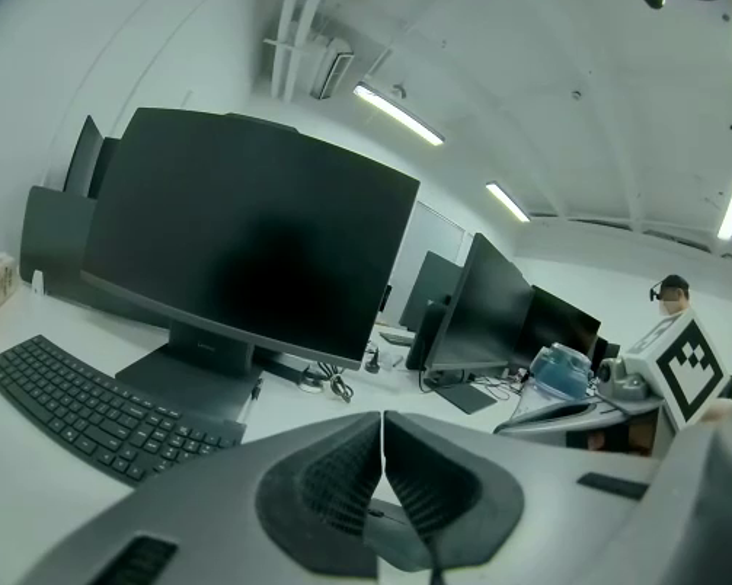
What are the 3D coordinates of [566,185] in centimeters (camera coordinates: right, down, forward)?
(328.4, -184.7, 265.5)

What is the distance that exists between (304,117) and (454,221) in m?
2.76

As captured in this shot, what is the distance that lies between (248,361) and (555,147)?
3973 millimetres

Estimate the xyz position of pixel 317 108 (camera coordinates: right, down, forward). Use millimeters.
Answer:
(-643, -2396, 2393)

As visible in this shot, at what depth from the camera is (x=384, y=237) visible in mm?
327

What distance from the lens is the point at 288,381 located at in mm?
433

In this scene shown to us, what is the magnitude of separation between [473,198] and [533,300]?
342.8 centimetres

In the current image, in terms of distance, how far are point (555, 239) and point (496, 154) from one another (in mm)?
2108

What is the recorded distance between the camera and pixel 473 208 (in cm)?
361.8

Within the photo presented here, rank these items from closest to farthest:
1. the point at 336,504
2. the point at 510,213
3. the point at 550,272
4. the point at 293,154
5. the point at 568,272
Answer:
the point at 336,504 < the point at 293,154 < the point at 568,272 < the point at 550,272 < the point at 510,213

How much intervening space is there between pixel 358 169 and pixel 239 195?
0.18m

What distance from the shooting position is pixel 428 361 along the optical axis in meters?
0.47

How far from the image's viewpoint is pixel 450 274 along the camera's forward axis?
2.968 feet

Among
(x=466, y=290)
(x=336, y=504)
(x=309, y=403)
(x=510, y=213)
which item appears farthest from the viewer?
(x=510, y=213)

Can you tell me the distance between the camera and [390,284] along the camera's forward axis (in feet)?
10.81

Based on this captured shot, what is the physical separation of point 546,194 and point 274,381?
15.992 ft

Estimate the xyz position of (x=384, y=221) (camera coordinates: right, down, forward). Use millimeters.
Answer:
(28, -107, 325)

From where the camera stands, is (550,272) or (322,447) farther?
(550,272)

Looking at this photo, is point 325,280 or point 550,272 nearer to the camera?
point 325,280

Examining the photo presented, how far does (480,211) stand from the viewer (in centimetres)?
369.1

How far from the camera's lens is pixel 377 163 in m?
0.32

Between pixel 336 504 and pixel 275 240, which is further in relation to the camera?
pixel 275 240

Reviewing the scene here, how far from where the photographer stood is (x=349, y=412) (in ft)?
1.30
